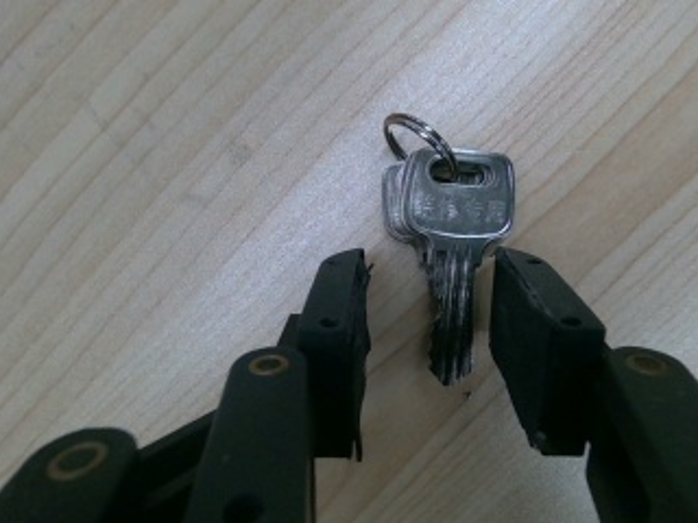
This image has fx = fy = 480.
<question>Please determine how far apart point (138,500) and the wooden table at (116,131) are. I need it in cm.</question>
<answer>about 9 cm</answer>
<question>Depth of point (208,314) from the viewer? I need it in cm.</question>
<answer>about 12 cm</answer>
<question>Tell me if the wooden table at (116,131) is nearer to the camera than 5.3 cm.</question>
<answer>no</answer>
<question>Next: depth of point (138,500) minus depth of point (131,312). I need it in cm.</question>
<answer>about -6 cm</answer>
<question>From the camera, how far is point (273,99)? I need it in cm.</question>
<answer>about 12 cm</answer>
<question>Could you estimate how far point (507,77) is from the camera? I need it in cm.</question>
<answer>about 11 cm</answer>
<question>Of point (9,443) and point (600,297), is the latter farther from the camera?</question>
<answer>no</answer>
